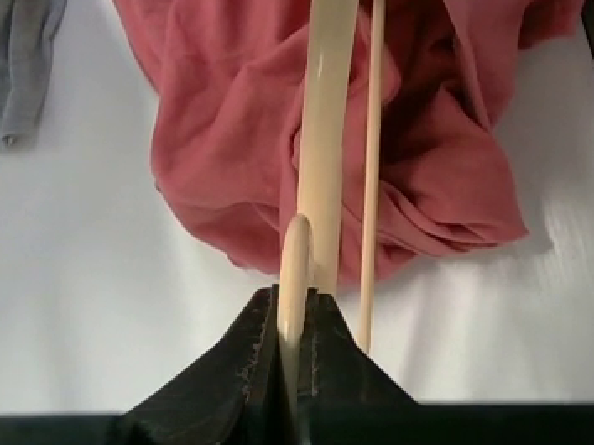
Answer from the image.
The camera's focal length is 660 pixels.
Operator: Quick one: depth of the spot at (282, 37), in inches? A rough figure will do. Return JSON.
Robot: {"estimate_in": 14}
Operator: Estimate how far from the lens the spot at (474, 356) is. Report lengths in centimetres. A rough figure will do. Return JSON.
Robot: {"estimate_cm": 33}
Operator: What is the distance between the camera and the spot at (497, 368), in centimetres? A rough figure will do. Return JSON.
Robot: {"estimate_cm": 33}
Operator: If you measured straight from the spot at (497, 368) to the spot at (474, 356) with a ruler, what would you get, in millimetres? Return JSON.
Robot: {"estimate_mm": 13}
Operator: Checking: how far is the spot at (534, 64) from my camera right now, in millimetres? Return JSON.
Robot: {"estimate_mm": 330}
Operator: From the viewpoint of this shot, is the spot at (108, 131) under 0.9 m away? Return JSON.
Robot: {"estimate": true}
